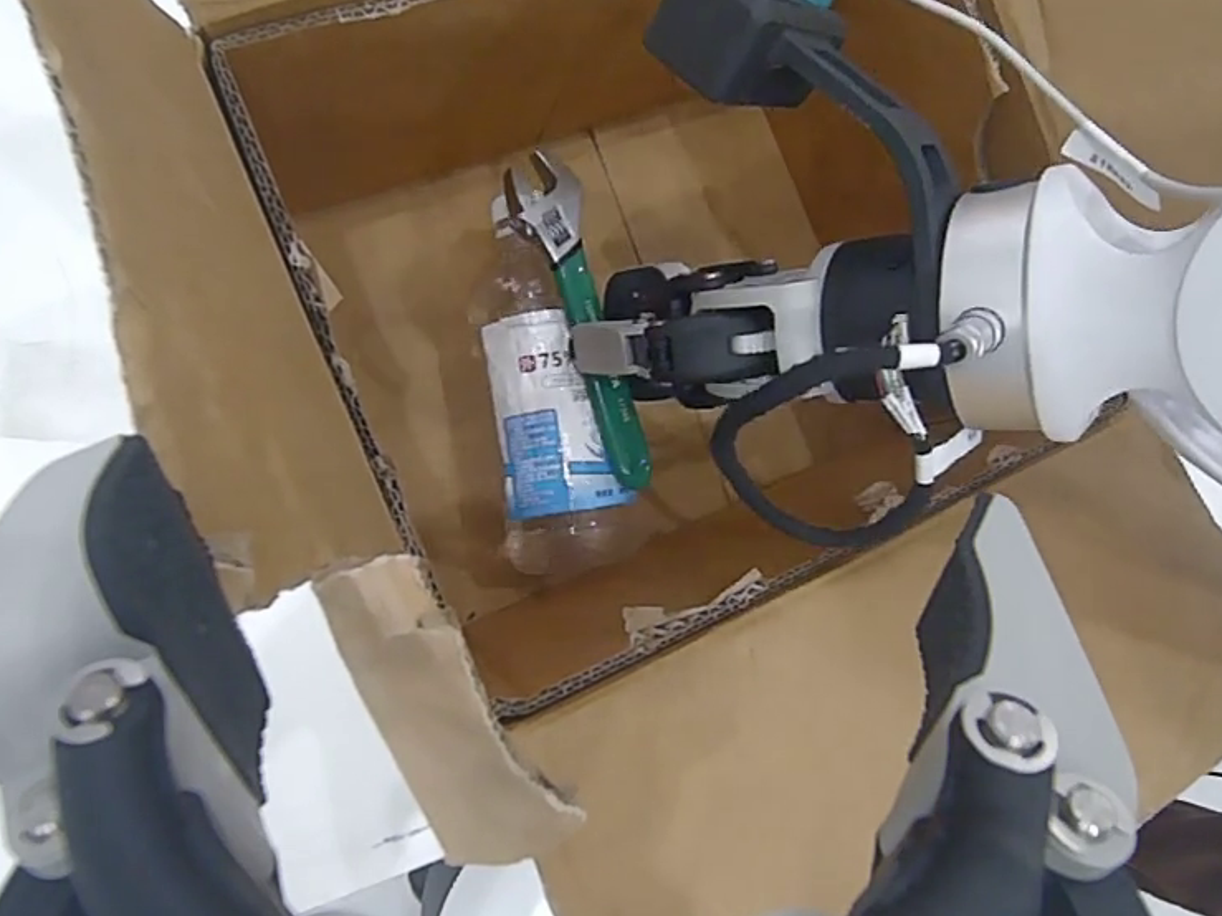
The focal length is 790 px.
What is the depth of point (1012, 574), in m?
0.104
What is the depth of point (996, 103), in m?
0.328
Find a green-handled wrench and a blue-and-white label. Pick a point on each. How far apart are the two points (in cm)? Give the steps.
Green-handled wrench: at (544, 204), depth ≈ 37.9 cm
Blue-and-white label: at (553, 447), depth ≈ 34.8 cm
Difference across the image ≈ 11.7 cm
Depth difference = 37.9 − 34.8 = 3.1 cm
Total distance = √(difference across the image² + depth difference²) = √(11.7² + 3.1²) = 12.1 cm
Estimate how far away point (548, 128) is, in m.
0.411
